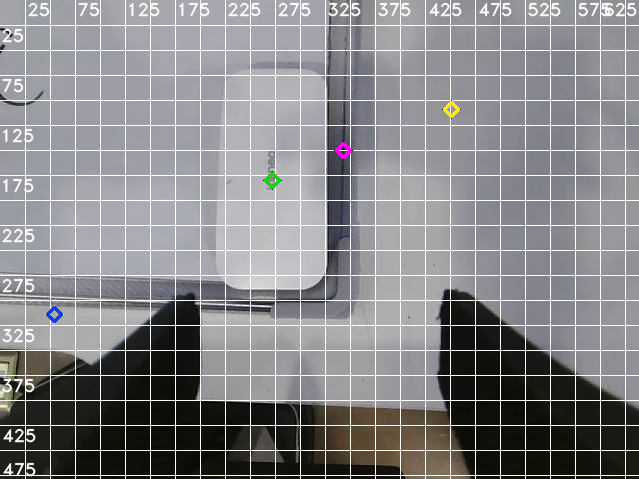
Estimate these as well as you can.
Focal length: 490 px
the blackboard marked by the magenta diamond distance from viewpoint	30.3 cm
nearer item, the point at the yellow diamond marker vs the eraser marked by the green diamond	the eraser marked by the green diamond
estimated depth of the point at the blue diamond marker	29.6 cm
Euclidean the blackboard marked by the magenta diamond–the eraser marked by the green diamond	5.7 cm
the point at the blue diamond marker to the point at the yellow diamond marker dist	27.9 cm
